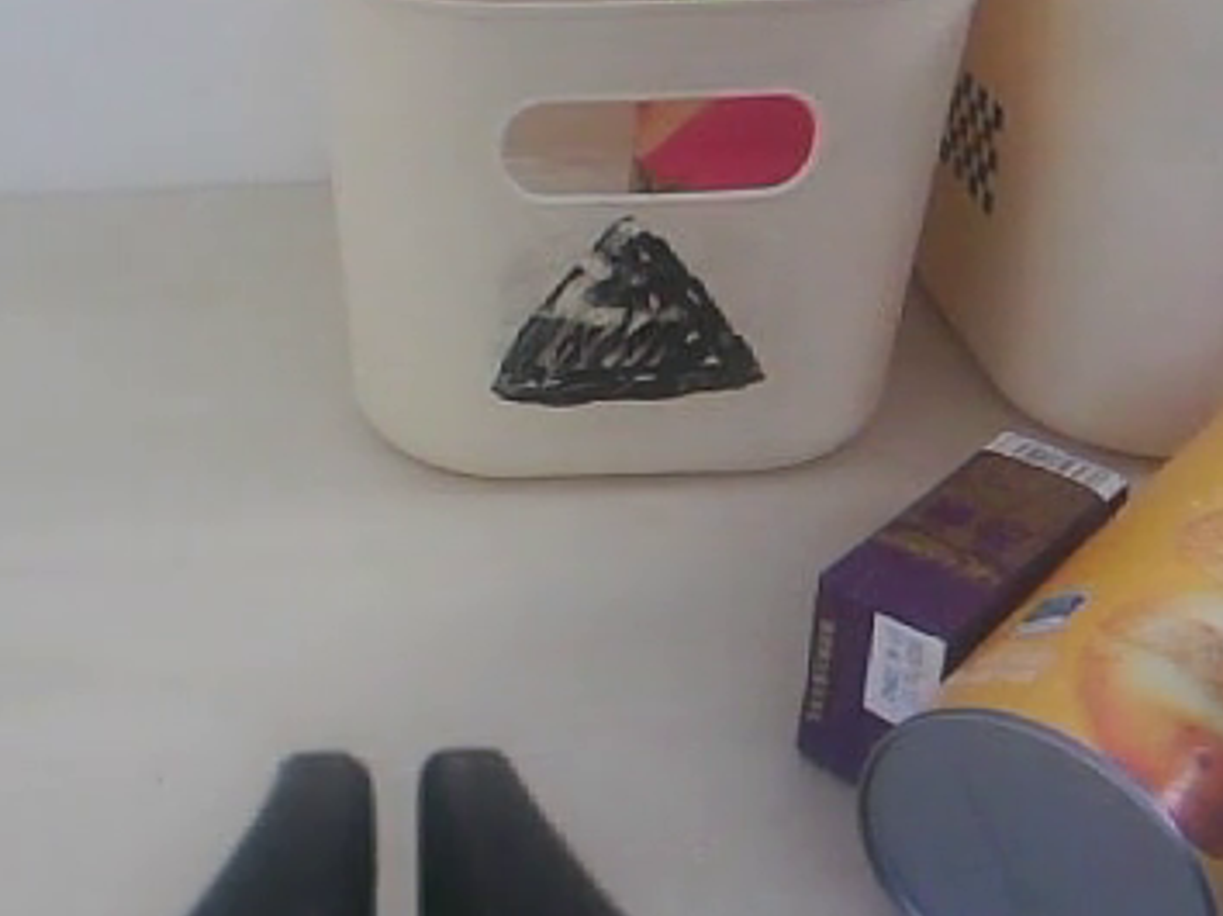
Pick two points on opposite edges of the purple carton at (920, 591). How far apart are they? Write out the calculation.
Real span ≈ 9.3 cm
Edges: (798, 717), (1061, 447)
Span in the image = √((1061 − 798)² + (717 − 447)²) = 377 px
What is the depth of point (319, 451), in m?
0.51
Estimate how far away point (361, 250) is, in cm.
46.8
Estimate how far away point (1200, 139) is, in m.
0.43
